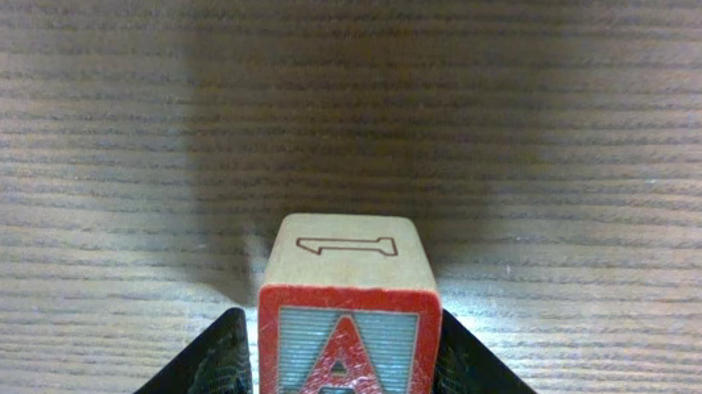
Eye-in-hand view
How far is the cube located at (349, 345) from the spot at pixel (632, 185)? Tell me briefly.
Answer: roughly 7.1 centimetres
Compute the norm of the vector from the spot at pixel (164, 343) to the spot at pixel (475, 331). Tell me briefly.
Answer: Somewhere around 7.8 centimetres.
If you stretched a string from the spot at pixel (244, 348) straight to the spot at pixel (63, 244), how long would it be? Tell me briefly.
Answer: Looks like 4.9 centimetres.
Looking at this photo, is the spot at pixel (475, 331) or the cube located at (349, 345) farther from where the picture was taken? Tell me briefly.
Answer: The spot at pixel (475, 331).
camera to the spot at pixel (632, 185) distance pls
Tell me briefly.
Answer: The spot at pixel (632, 185) sits about 9.5 centimetres away.
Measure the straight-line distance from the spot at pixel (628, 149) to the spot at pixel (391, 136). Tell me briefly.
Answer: Estimated: 5.0 centimetres.
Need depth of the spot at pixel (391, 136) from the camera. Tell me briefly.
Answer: It's about 9.0 centimetres away.
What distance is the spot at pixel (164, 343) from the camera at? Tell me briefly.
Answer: It's 10.8 centimetres away.
